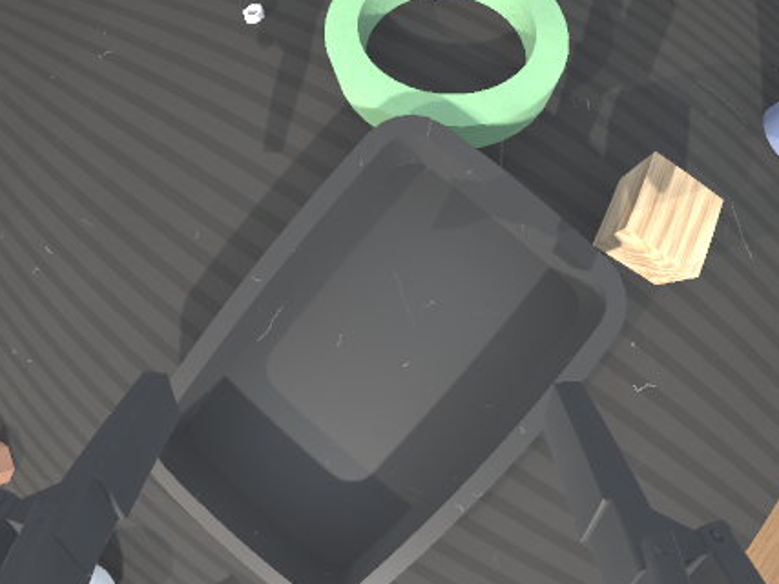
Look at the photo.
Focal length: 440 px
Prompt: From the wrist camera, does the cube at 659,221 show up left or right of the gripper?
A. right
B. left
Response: A

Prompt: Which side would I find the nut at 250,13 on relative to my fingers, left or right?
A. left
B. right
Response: A

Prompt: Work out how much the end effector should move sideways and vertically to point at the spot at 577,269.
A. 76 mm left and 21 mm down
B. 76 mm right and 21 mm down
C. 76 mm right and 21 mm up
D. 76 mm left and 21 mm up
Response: C

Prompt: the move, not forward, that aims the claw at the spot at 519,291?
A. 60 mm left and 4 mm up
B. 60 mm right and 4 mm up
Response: B

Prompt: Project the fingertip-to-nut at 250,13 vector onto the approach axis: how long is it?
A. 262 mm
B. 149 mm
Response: B

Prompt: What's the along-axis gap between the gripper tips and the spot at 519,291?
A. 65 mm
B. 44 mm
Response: A

